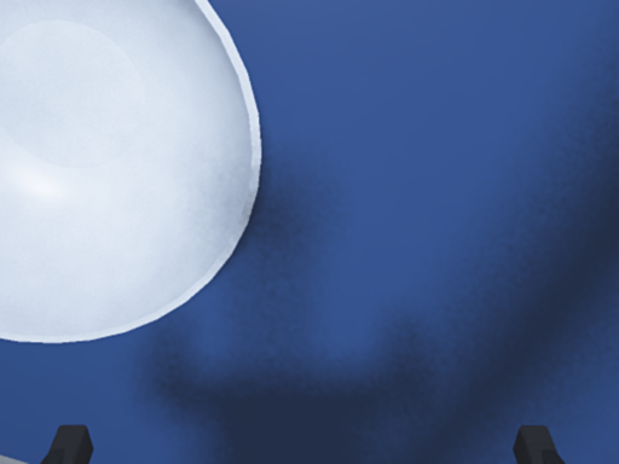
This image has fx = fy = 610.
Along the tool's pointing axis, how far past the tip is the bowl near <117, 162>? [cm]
about 15 cm
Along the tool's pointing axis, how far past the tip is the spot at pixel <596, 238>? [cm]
about 17 cm
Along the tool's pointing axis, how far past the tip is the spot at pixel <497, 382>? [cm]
about 16 cm
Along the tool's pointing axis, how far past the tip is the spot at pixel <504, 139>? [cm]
about 17 cm
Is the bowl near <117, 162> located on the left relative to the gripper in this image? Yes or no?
yes
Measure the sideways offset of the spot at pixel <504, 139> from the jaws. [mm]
right by 93 mm
